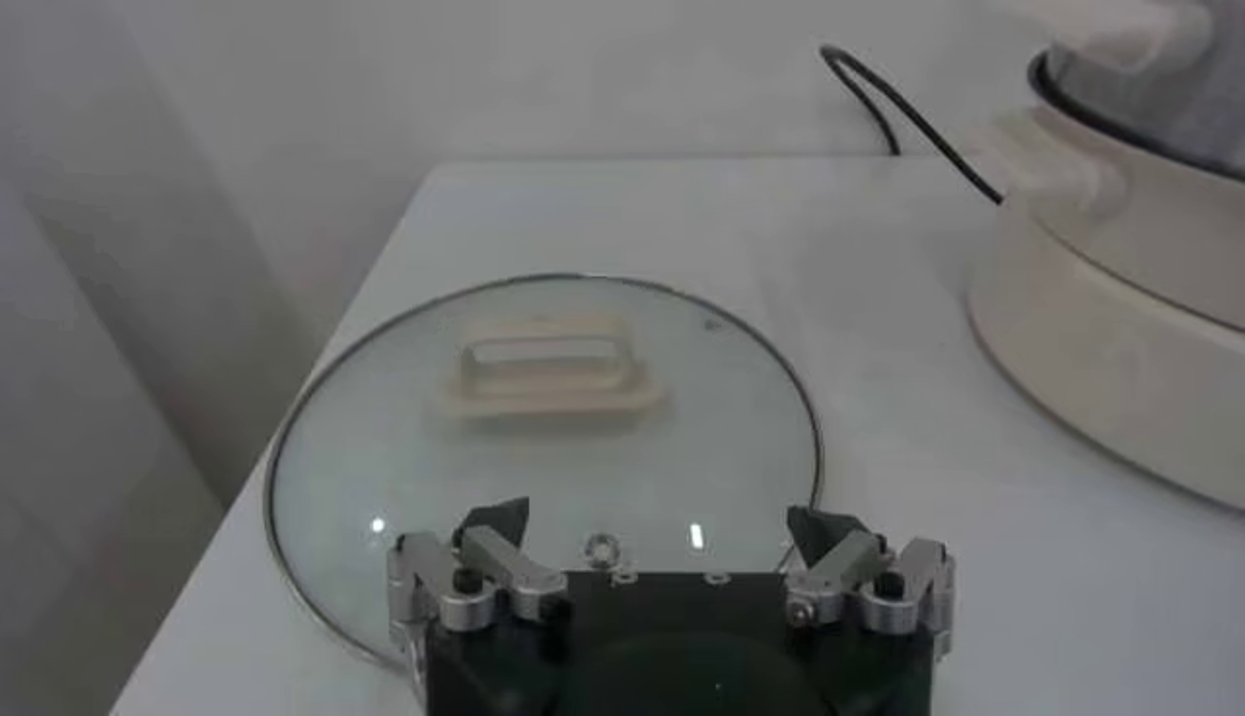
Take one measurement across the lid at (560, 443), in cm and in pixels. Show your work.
Real size: about 27.9 cm
Endpoints: (268, 516), (798, 384)
Apparent size = sqrt((798 - 268)^2 + (516 - 384)^2) = 546 px
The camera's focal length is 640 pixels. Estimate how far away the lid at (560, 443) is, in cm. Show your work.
Distance from the camera = focal length * real size / apparent size = 640 * 27.9 / 546 = 32.7 cm
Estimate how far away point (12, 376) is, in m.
0.479
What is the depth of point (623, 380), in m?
0.319
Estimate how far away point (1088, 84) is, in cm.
29.5
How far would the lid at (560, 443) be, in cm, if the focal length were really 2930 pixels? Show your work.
Distance from the camera = focal length * real size / apparent size = 2930 * 27.9 / 546 = 149.7 cm
